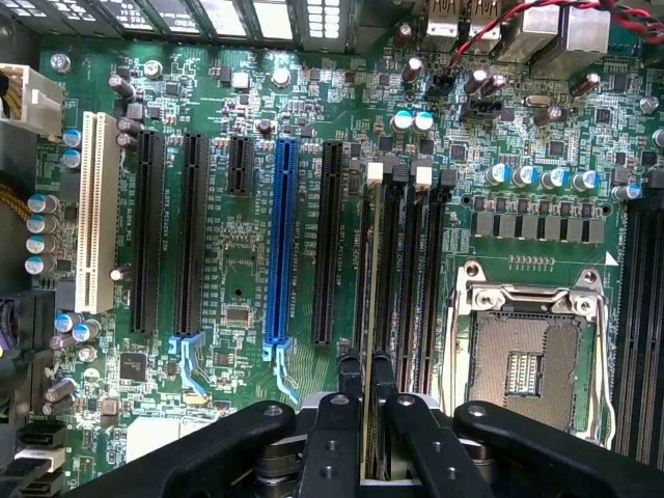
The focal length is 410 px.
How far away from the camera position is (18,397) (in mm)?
168

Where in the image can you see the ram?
[366, 457]

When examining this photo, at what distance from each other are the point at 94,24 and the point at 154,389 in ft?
0.54

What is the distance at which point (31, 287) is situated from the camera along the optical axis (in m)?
0.19

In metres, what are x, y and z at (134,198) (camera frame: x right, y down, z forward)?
(-0.086, -0.024, 0.178)

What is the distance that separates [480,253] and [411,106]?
0.07m

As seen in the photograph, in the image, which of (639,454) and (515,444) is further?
(639,454)

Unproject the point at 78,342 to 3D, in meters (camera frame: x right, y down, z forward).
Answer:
(-0.116, 0.041, 0.186)

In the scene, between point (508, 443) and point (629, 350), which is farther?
point (629, 350)

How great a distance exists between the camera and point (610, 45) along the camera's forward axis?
183 millimetres

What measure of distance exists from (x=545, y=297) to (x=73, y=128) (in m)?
0.23

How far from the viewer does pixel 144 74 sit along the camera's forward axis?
18.3 centimetres

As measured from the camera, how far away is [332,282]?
0.604ft

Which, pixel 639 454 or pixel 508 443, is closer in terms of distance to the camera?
pixel 508 443

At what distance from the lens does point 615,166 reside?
187 mm

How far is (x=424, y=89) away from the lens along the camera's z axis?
0.19 meters

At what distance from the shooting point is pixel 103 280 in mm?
176

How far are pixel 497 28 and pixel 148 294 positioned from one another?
0.19 m
